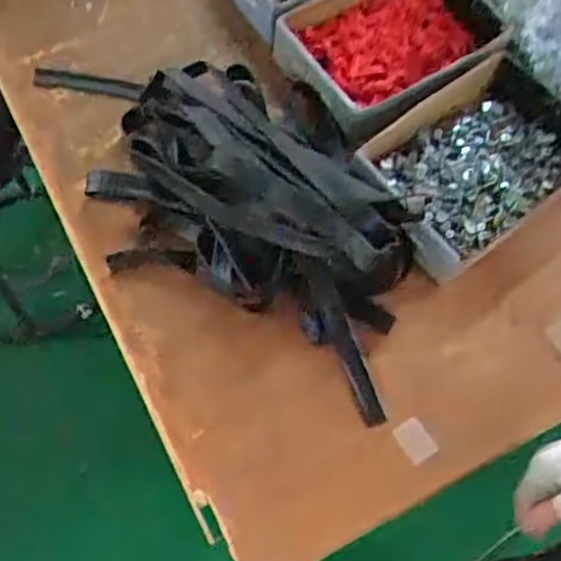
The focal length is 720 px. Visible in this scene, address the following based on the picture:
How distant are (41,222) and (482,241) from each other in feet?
3.22

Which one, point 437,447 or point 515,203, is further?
point 515,203

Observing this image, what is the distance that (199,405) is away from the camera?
70.8 centimetres

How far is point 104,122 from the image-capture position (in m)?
0.83

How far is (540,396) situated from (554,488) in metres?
0.09

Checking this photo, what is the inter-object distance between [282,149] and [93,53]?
31.2cm

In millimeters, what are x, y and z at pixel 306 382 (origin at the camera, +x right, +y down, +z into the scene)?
(26, 103, 723)

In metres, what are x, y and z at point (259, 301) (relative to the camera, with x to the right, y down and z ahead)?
(-0.022, 0.022, 0.728)

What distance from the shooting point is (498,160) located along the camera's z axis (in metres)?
0.80

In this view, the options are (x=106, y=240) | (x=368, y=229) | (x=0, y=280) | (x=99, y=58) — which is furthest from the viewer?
(x=0, y=280)

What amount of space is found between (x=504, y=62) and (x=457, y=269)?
9.79 inches

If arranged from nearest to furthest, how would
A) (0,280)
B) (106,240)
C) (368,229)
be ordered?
(368,229)
(106,240)
(0,280)

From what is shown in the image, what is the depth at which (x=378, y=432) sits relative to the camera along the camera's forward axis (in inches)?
27.94

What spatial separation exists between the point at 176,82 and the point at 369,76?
0.22m

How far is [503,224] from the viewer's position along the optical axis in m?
0.77

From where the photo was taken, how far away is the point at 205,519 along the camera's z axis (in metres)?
0.69

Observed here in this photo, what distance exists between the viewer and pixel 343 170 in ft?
2.44

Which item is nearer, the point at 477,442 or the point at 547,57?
the point at 477,442

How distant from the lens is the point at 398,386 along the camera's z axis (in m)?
0.72

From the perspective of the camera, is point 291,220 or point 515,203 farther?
point 515,203

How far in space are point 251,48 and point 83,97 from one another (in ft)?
0.70

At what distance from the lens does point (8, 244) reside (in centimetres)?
143.2

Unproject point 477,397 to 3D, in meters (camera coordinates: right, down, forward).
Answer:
(0.196, 0.117, 0.722)
